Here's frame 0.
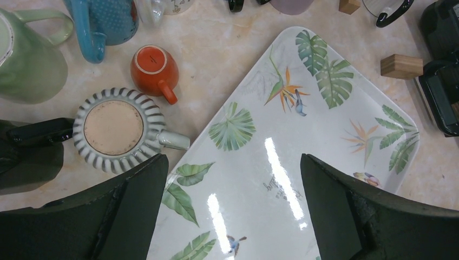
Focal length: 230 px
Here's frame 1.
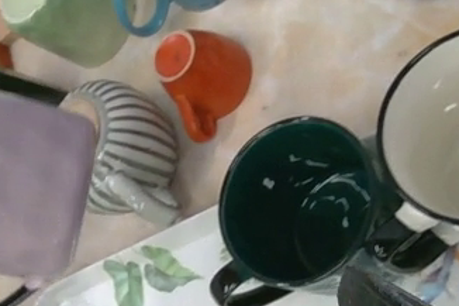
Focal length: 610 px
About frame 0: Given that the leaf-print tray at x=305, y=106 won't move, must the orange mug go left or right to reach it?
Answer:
Right.
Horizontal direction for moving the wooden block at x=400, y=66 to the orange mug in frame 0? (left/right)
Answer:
Left.
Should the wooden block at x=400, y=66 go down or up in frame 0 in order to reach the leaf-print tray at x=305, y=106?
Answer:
Down.
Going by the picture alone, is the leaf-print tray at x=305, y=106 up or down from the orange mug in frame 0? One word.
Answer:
Down.
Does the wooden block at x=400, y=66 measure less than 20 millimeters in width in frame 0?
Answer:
Nope.
